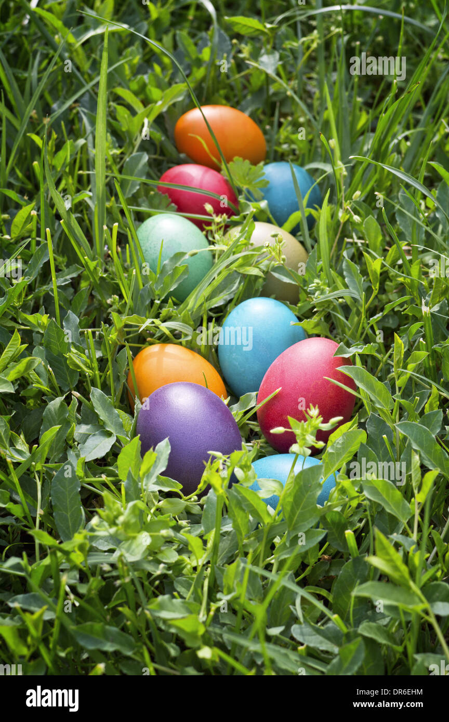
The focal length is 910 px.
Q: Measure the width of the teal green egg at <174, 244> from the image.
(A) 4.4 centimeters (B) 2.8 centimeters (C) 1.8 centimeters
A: A
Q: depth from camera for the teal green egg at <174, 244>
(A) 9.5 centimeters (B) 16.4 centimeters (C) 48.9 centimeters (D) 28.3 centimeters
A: C
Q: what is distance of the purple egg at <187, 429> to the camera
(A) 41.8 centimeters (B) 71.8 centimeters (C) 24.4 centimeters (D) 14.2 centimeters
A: A
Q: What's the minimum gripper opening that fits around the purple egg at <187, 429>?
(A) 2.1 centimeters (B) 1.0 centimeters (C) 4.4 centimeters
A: C
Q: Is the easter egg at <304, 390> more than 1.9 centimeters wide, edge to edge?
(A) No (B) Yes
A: B
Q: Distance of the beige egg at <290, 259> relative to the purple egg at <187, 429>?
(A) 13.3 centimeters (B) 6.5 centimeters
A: A
